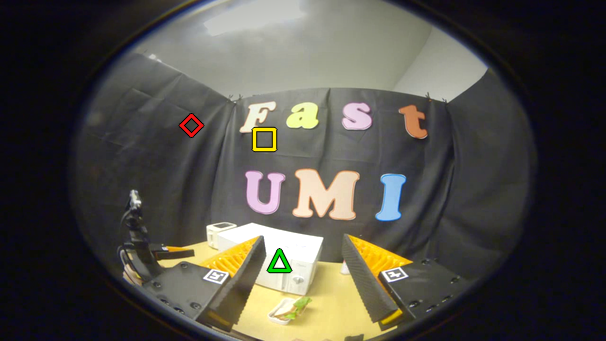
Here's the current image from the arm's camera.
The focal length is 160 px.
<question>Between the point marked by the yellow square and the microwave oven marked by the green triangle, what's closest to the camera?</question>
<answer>The microwave oven marked by the green triangle</answer>
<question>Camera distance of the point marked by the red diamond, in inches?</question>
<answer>31.1 in</answer>
